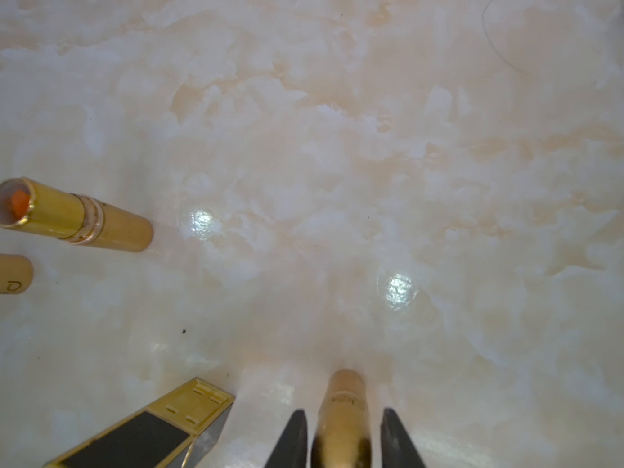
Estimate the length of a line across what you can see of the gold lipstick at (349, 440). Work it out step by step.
True size ≈ 1.6 cm
Endpoints: (314, 439), (370, 441)
Size in the image = √((370 − 314)² + (441 − 439)²) = 56 px
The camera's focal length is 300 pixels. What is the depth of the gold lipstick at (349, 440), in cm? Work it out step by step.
Distance from the camera = focal length × true size ÷ size in the image = 300 × 1.6 ÷ 56 = 8.6 cm
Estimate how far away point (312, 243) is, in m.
0.15
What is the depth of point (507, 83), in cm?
15.7
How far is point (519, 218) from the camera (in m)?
0.15
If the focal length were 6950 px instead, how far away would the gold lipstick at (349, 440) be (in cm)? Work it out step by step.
Distance from the camera = focal length × true size ÷ size in the image = 6950 × 1.6 ÷ 56 = 198.6 cm
